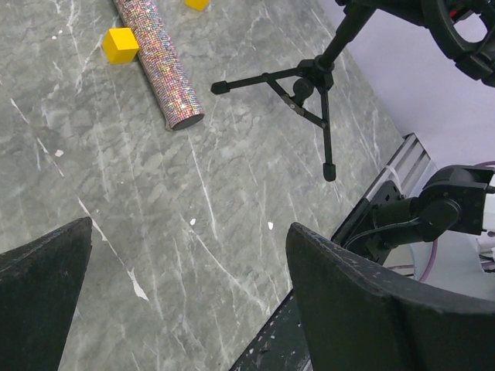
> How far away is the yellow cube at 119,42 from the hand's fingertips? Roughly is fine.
Something like 26 cm.
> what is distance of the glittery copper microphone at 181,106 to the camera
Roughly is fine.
About 34 cm from the camera.
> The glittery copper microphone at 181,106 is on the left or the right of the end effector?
I'd say left.
